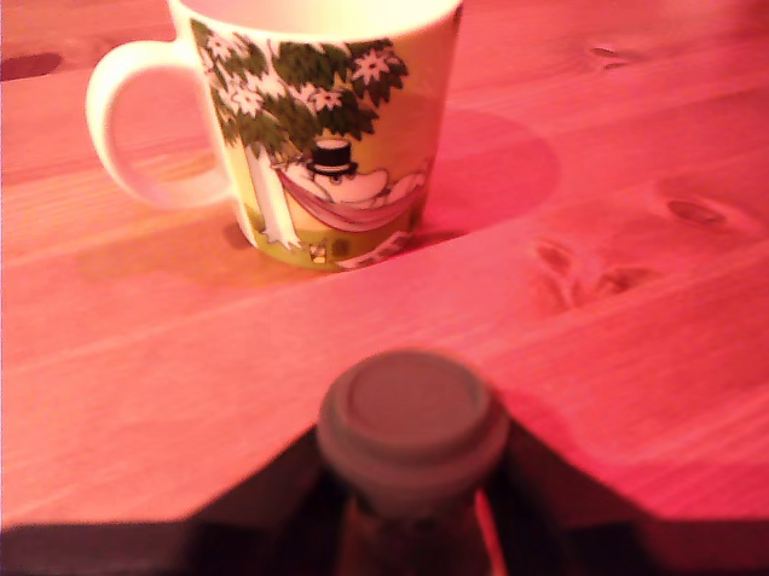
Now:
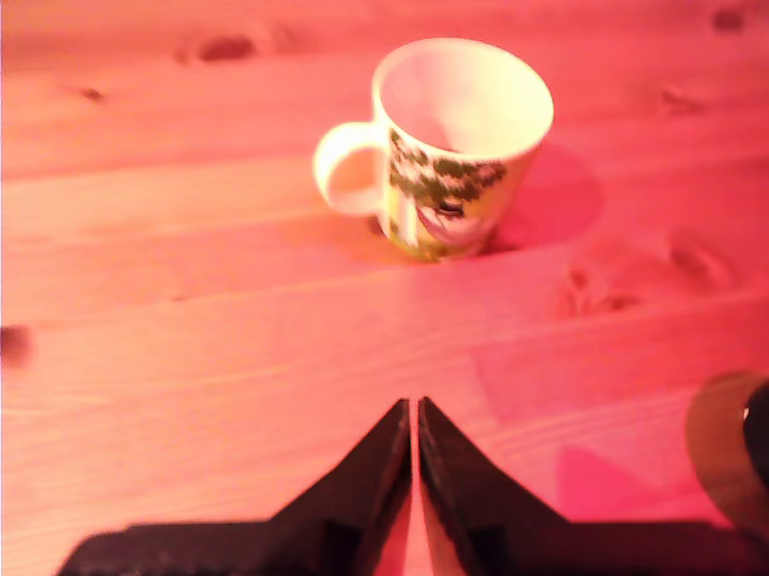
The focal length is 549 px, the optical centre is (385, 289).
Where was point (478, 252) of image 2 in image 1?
[400, 246]
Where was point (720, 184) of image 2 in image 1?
[695, 125]
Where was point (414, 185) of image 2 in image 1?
[257, 123]
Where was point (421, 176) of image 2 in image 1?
[264, 101]
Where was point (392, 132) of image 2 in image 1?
[194, 26]
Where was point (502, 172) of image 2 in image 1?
[400, 71]
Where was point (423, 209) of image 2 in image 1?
[289, 171]
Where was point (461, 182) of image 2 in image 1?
[334, 98]
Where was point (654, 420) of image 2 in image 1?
[742, 448]
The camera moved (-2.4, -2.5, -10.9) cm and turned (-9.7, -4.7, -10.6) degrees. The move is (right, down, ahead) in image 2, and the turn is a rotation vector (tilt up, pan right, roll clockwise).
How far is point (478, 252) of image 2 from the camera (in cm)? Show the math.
In image 1: (400, 246)
Lens distortion: small
Corrected for the turn = (400, 246) rotated by (9.7, 4.7, 10.6) degrees = (463, 158)
Parallax in y = 158 - 252 = -94 px
Pixels from centre = 158 - 289 = -131 px
Depth = (focal length · move down - pixels from centre · move ahead) / parallax = (549 · (-2.5) - (-131) · (-10.9)) / (-94) = (-1372.5 - 1427.9) / (-94) = -2800.4 / (-94) = 29.8 cm
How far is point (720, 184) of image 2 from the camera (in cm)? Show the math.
In image 1: (695, 125)
Lens distortion: small
Corrected for the turn = (695, 125) rotated by (9.7, 4.7, 10.6) degrees = (817, 79)
Parallax in y = 79 - 184 = -105 px
Pixels from centre = 79 - 289 = -210 px
Depth = (focal length · move down - pixels from centre · move ahead) / parallax = (549 · (-2.5) - (-210) · (-10.9)) / (-105) = (-1372.5 - 2289) / (-105) = -3661.5 / (-105) = 34.9 cm
